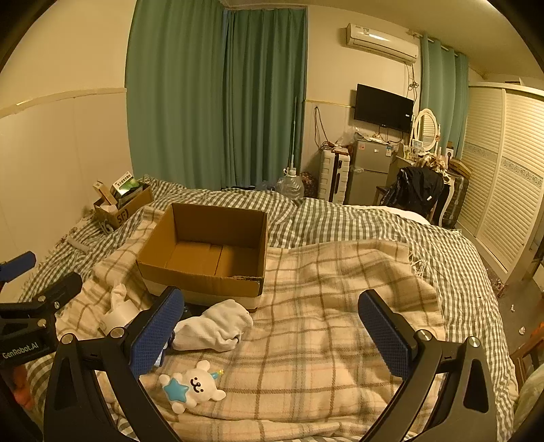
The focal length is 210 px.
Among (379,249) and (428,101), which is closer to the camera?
(379,249)

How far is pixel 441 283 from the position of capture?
0.38 metres

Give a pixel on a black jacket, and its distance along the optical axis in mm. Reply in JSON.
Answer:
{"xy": [416, 190], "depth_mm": 1209}

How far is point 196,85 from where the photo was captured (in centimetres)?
140.6

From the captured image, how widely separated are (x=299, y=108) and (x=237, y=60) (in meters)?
0.98

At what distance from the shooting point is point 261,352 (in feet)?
0.83

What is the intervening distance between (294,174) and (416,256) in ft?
5.20

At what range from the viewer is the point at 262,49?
1762mm

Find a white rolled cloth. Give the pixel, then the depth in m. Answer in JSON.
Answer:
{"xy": [214, 326], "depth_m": 0.260}

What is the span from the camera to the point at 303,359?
0.751ft

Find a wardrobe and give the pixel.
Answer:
(506,170)

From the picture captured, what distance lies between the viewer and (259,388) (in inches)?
7.59

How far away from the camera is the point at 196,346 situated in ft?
0.81

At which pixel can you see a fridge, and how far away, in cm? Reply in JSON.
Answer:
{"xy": [368, 173], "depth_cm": 193.2}

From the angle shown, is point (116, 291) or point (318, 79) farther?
point (318, 79)

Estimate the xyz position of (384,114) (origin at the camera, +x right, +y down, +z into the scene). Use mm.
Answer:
(1275, -1293, 1878)

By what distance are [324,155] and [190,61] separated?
1.51 m

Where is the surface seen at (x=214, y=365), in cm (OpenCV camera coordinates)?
(-7.8, 18.5, 23.0)

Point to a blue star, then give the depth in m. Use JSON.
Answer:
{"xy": [176, 390], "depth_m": 0.158}

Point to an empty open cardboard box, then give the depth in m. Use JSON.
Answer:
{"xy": [207, 258], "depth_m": 0.459}

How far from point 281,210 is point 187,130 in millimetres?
1279

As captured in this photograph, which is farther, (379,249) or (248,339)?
(379,249)

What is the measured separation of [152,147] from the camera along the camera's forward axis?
42.73 inches
